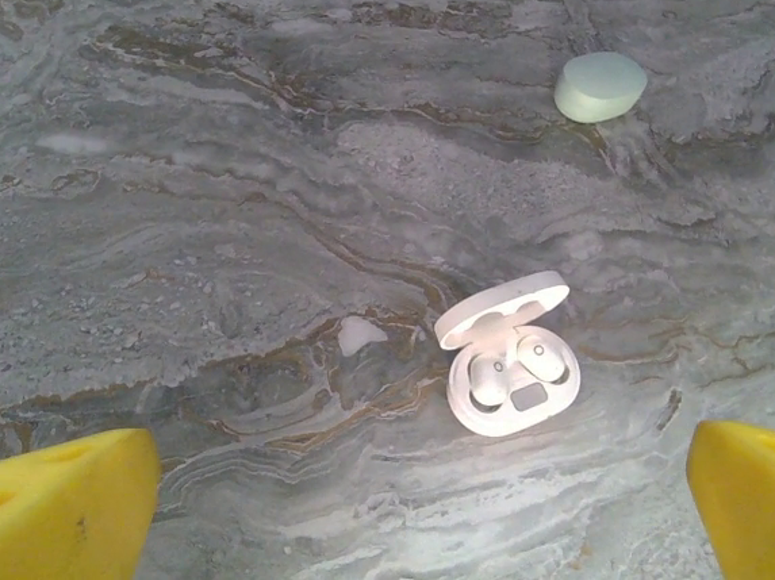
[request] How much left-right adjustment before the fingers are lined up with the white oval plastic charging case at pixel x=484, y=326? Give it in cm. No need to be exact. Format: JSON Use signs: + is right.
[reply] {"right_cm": 3}
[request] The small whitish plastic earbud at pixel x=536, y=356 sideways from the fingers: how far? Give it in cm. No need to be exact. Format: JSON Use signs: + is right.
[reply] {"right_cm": 5}
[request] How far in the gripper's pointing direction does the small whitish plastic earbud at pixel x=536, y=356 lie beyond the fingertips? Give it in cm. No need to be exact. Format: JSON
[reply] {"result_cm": 11}
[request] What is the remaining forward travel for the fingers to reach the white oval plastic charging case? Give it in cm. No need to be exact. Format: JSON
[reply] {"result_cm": 11}
